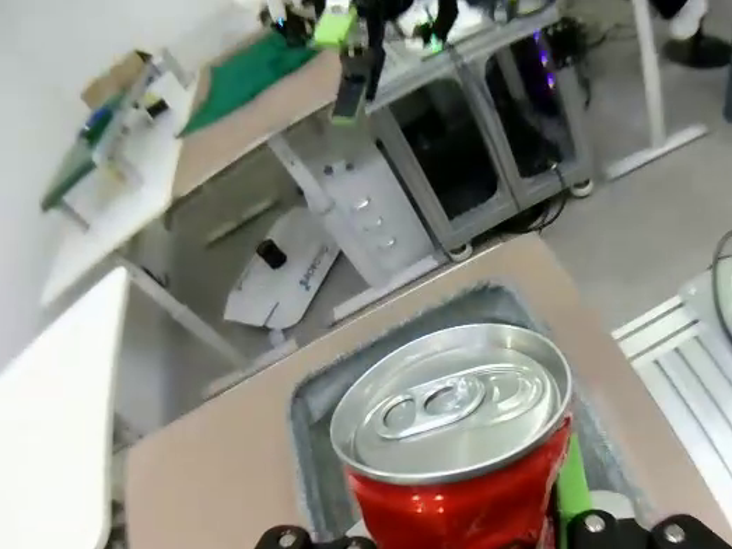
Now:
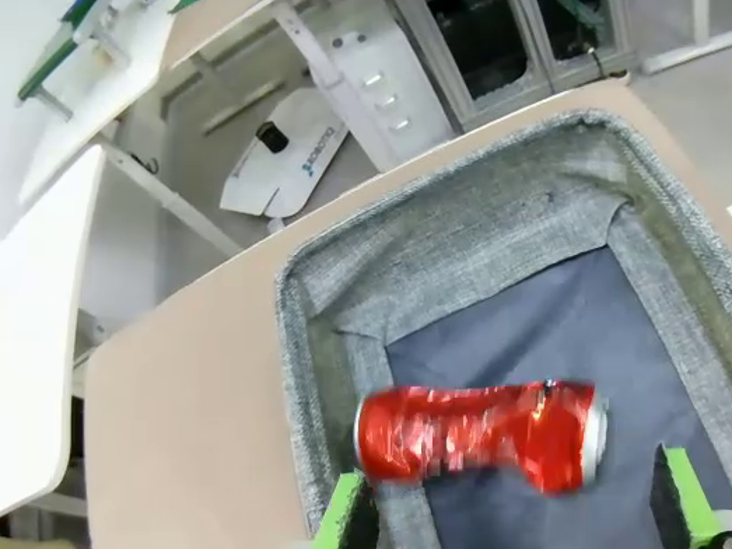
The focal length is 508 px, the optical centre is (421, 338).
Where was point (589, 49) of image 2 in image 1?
[553, 165]
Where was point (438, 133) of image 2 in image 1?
[421, 250]
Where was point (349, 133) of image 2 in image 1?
[341, 252]
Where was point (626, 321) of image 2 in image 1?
hidden
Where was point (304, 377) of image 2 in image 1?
[307, 464]
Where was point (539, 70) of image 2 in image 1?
[507, 190]
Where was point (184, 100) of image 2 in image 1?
[186, 211]
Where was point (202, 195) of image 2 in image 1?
[207, 307]
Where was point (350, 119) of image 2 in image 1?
[341, 241]
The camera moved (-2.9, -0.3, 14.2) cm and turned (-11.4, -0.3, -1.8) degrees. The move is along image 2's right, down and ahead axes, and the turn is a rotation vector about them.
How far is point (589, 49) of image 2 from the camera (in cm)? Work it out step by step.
In image 1: (553, 165)
Lens distortion: too large to triangulate
Depth by eye ≈ 130.2 cm
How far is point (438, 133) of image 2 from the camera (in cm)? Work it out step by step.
In image 1: (421, 250)
Lens distortion: too large to triangulate
Depth by eye ≈ 150.0 cm
